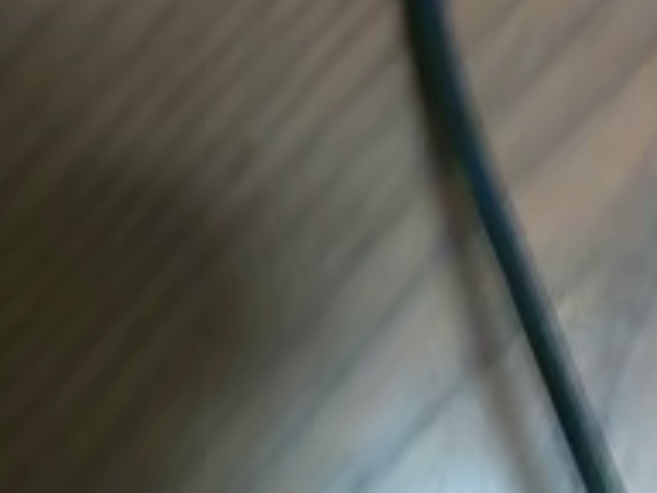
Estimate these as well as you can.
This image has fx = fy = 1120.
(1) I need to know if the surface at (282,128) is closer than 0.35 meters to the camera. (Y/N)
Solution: Y
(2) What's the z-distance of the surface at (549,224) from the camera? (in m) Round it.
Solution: 0.16
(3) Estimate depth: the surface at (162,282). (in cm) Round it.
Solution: 15
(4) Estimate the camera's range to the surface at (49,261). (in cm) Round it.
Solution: 14
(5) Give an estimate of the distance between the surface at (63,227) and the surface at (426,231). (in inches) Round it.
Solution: 2
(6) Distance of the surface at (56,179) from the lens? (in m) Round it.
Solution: 0.15
